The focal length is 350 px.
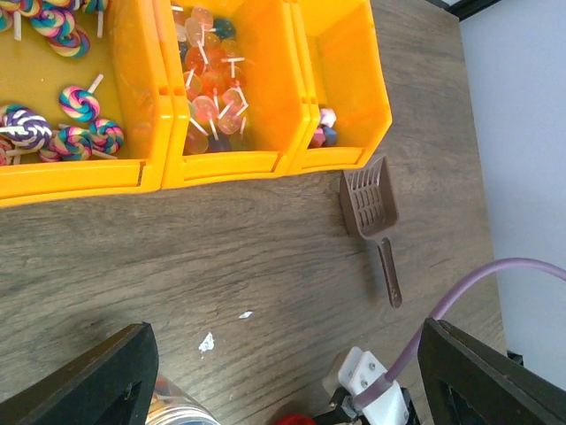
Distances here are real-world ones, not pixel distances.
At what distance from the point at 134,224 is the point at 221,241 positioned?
7.8 cm

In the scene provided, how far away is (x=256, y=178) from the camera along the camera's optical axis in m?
0.35

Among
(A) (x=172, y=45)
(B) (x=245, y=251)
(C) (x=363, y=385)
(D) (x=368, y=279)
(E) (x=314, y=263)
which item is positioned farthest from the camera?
(D) (x=368, y=279)

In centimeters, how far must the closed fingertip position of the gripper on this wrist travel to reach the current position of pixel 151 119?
18.6

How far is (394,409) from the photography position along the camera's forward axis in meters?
0.30

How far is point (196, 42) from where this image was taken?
0.31m

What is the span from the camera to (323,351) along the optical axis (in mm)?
385

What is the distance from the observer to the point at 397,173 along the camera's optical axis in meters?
0.51

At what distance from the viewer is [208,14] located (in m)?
0.32

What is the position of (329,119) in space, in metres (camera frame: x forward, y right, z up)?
(0.406, 0.050, 0.113)

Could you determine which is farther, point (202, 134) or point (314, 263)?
point (314, 263)

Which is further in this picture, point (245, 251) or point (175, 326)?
point (245, 251)

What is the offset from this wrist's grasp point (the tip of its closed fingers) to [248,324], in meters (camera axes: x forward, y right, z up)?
(0.236, -0.037, -0.069)

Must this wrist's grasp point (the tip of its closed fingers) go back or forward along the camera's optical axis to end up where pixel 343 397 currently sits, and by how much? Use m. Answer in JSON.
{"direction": "forward", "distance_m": 0.175}

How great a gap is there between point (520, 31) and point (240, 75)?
2.071 ft

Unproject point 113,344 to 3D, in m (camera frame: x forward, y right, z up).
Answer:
(0.077, -0.039, -0.029)

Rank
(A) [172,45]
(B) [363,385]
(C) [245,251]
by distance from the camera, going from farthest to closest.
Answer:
(C) [245,251]
(B) [363,385]
(A) [172,45]

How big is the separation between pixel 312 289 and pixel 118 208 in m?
0.22

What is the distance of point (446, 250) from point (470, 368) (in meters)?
0.55

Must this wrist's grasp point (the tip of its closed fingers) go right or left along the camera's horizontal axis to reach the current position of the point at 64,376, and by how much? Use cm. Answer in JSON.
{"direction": "left", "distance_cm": 4.2}

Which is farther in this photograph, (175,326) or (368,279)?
(368,279)

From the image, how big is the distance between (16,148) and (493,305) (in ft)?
2.49

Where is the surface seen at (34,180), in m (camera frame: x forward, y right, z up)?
(0.204, -0.151, 0.021)

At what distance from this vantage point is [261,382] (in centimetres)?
33.3

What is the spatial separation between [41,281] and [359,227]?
30.9cm

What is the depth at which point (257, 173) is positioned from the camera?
0.31 m

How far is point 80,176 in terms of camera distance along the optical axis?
0.22 m
